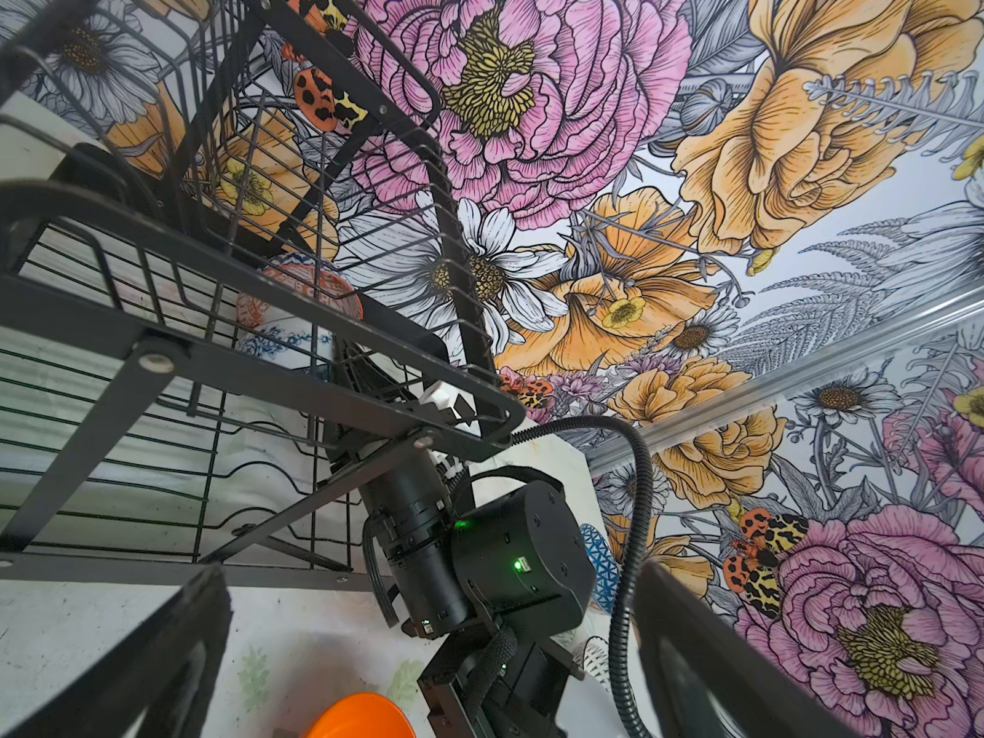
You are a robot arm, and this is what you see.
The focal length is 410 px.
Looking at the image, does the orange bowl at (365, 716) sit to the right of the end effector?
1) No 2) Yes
1
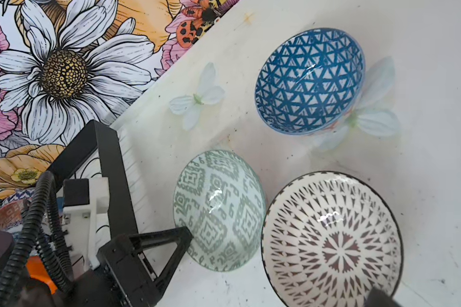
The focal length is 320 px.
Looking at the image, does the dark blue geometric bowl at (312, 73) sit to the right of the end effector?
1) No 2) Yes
2
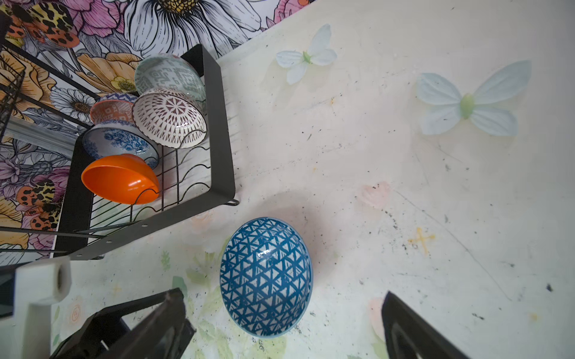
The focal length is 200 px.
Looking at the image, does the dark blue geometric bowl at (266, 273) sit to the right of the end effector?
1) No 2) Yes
1
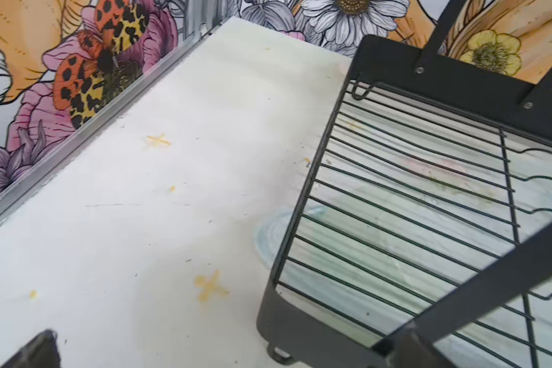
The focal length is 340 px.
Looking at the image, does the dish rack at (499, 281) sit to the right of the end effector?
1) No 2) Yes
2
